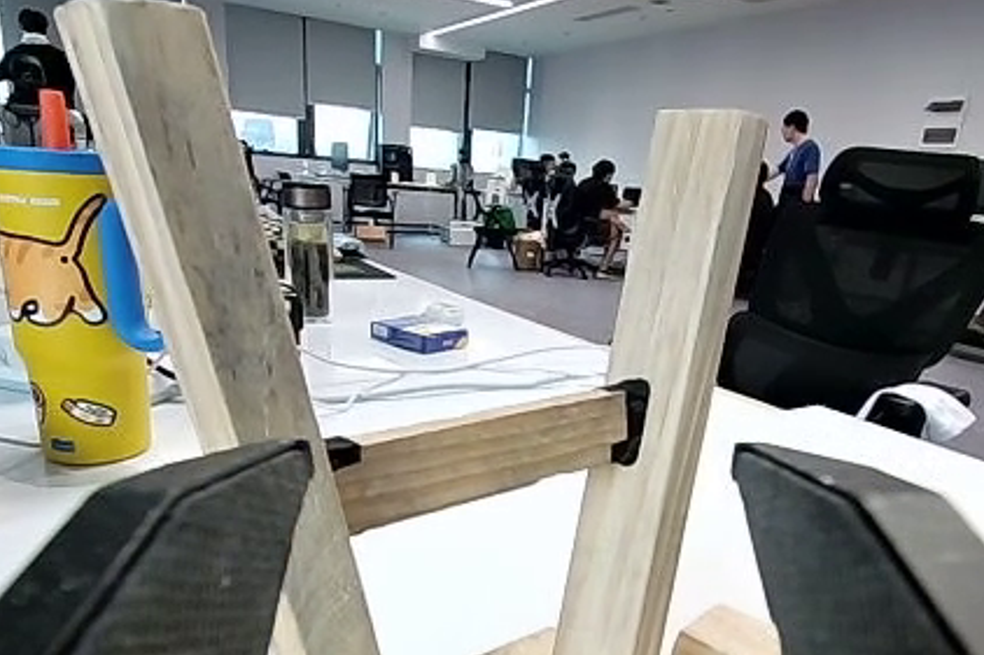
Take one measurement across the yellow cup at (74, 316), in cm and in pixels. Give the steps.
Actual size ≈ 20.8 cm
Opposite edges: (46, 150), (99, 462)
Apparent size = √((99 − 46)² + (462 − 150)²) = 316 px
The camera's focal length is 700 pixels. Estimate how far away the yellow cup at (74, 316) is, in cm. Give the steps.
Distance from the camera = focal length × actual size / apparent size = 700 × 20.8 / 316 = 46.1 cm
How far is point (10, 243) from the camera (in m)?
0.45
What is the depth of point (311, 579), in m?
0.16
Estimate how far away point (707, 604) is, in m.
0.38
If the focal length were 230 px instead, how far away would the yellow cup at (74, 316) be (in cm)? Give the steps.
Distance from the camera = focal length × actual size / apparent size = 230 × 20.8 / 316 = 15.1 cm
